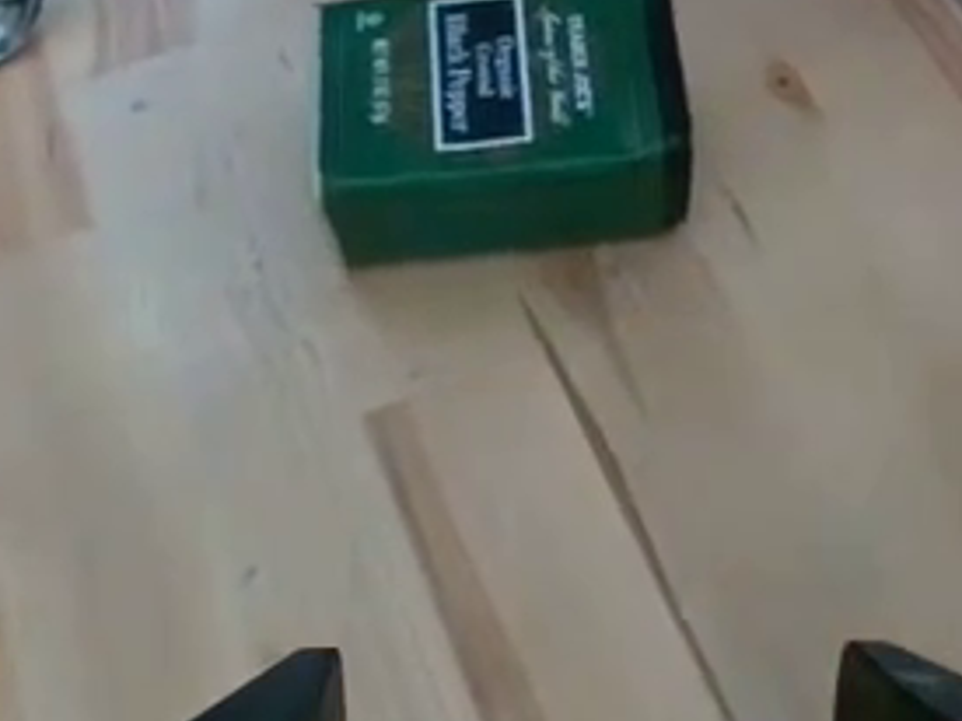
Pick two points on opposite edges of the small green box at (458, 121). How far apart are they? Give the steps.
Actual span ≈ 7.8 cm
Endpoints: (321, 138), (682, 96)
Apparent span = √((682 − 321)² + (138 − 96)²) = 363 px
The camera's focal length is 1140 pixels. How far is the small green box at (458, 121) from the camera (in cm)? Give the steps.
Depth = focal length × actual span / apparent span = 1140 × 7.8 / 363 = 24.5 cm
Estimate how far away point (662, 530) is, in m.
0.237
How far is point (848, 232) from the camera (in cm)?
26.2
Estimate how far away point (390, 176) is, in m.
0.243
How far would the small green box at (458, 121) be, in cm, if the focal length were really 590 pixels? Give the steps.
Depth = focal length × actual span / apparent span = 590 × 7.8 / 363 = 12.7 cm
